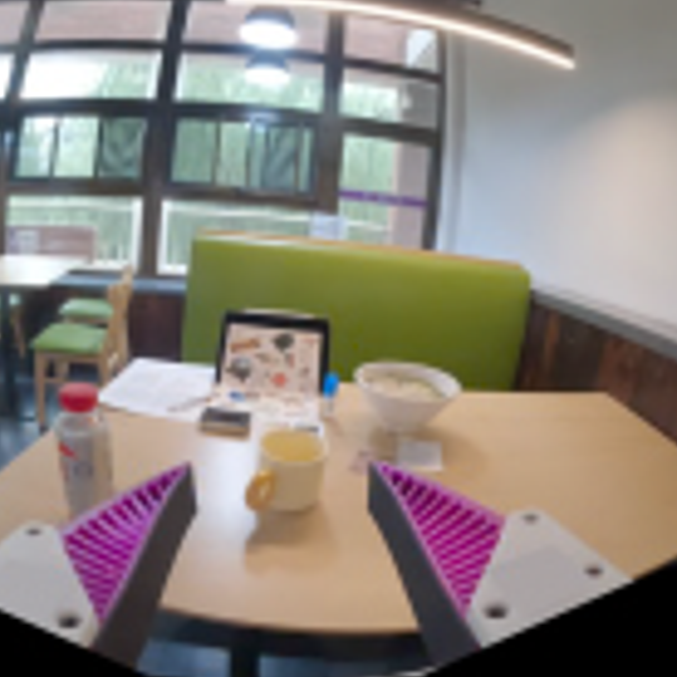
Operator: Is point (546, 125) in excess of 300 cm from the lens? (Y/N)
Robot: N.
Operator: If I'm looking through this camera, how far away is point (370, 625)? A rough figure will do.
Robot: Approximately 36 cm.
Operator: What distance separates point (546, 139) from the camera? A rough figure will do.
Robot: I'd estimate 189 cm.
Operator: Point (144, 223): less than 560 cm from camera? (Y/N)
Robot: Y.
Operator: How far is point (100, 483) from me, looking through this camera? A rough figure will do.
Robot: Somewhere near 42 cm.
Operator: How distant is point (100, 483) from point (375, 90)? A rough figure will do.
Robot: roughly 344 cm
